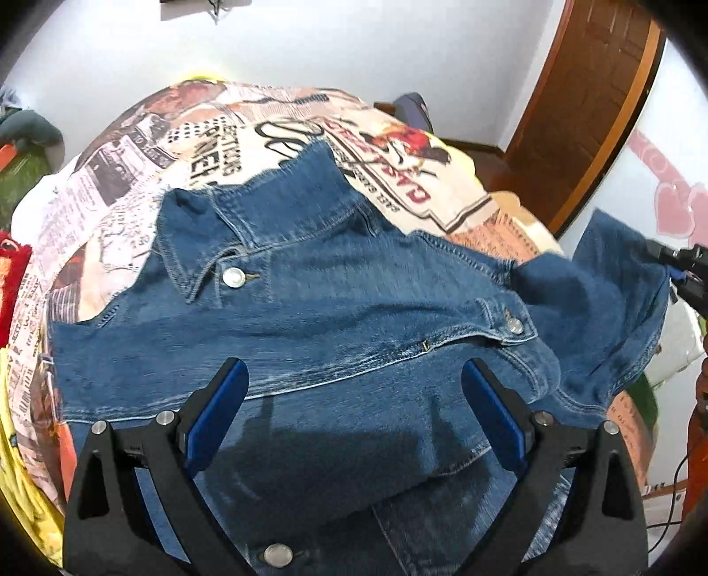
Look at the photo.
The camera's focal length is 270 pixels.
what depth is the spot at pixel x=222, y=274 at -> 20 cm
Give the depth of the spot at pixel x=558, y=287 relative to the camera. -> 22 cm
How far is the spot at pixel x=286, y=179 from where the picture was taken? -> 23 cm
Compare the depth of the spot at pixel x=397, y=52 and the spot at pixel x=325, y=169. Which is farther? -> the spot at pixel x=397, y=52
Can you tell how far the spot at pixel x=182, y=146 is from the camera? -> 35 cm
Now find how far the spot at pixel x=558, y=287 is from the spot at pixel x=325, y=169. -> 26 cm
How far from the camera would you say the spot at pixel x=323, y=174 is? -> 23 cm
